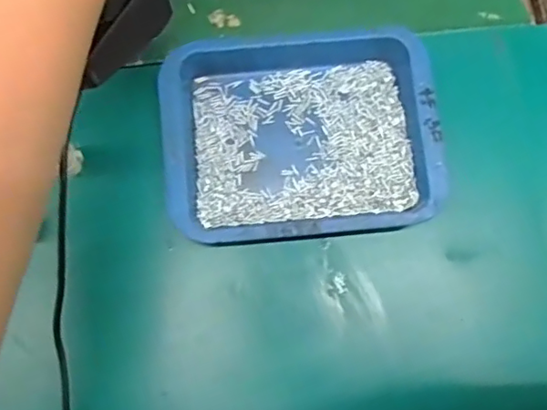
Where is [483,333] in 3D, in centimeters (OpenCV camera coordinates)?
(14.2, 8.7, 38.5)

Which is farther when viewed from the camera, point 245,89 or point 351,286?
point 351,286

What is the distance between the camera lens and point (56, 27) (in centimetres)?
20.6

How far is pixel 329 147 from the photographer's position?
344 mm

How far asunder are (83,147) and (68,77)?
13.7cm

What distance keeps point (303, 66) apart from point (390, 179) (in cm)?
9.0

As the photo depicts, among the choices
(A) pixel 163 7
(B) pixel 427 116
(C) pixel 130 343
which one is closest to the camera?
(A) pixel 163 7

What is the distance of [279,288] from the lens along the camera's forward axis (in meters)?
0.41

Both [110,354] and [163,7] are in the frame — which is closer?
[163,7]

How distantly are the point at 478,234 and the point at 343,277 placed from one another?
97mm

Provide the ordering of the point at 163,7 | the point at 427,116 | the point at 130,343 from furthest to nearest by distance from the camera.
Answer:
1. the point at 130,343
2. the point at 427,116
3. the point at 163,7

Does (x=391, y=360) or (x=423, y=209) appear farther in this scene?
(x=391, y=360)

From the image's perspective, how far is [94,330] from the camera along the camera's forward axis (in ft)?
1.16

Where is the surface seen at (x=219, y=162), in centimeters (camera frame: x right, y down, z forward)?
(-3.3, -2.5, 34.1)

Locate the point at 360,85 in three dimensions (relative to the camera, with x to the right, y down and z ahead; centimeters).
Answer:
(5.4, -7.4, 35.2)

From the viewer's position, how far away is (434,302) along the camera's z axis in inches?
15.40

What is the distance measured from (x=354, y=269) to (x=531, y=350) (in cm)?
12.9

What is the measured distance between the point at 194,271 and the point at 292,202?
0.10 m

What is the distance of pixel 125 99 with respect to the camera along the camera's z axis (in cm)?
35.8

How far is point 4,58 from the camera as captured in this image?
187mm

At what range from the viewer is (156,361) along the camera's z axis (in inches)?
14.76

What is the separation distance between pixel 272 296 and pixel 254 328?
25 millimetres

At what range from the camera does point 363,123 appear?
0.34m
